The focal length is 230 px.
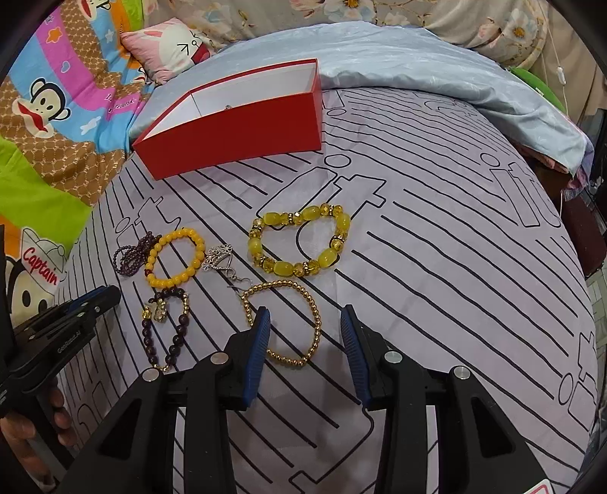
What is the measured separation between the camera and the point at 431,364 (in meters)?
0.113

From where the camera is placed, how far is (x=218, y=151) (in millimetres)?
230

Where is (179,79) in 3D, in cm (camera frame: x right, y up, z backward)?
(-41.9, 58.7, -53.7)

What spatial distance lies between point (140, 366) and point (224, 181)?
19.2cm

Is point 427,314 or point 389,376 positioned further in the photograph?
point 427,314

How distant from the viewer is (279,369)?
5.07 inches

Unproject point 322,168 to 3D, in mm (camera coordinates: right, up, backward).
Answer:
(16, 82, -209)

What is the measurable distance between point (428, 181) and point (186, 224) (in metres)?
0.229

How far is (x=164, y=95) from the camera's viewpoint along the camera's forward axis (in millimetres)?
451

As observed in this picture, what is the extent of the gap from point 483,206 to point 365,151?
0.127 metres

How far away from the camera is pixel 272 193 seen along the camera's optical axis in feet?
0.663

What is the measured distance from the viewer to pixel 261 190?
207mm

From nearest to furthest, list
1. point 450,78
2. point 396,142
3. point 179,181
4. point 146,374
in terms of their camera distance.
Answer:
point 146,374 → point 396,142 → point 179,181 → point 450,78

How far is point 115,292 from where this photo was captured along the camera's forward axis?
0.550 feet

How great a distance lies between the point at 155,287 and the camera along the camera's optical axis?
0.172 meters

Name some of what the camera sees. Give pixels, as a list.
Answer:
- light blue satin pillow (417, 64)
- gold bead bracelet (282, 323)
- yellow crystal bracelet (299, 237)

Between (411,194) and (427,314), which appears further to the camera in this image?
(411,194)

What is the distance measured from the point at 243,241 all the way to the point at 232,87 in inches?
12.04
